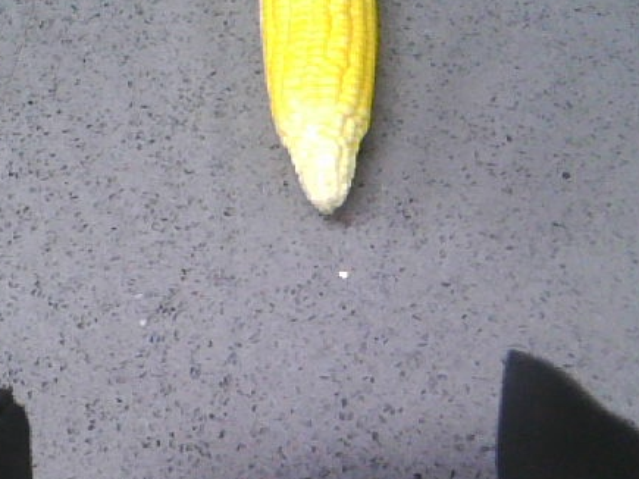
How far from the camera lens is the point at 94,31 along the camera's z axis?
0.325 m

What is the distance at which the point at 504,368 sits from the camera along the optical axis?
0.262 metres

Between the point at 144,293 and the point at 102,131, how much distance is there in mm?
78

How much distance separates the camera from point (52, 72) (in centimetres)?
31.1

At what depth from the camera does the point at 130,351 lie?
25.3 cm

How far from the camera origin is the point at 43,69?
1.023 ft

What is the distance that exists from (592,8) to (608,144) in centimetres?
8.0

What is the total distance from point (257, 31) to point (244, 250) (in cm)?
11.5

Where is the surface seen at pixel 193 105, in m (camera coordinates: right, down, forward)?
(-0.055, -0.058, 0.309)

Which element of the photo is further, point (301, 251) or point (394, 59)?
point (394, 59)

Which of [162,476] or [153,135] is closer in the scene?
[162,476]

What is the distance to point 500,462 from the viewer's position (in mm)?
122

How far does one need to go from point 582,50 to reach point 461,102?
0.214 ft

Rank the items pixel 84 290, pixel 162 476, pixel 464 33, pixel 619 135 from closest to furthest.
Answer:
pixel 162 476 → pixel 84 290 → pixel 619 135 → pixel 464 33

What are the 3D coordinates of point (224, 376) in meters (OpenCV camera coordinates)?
(-0.033, 0.048, 0.252)

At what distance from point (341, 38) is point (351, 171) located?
52 millimetres

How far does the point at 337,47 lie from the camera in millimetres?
276

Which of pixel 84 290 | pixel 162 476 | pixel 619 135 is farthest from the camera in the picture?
pixel 619 135

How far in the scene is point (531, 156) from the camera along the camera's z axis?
0.309 metres

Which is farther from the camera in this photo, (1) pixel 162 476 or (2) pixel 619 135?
(2) pixel 619 135

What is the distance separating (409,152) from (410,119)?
0.017 m

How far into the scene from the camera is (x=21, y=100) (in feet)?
0.992

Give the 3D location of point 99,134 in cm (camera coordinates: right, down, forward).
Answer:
(-9.3, -4.4, 29.8)
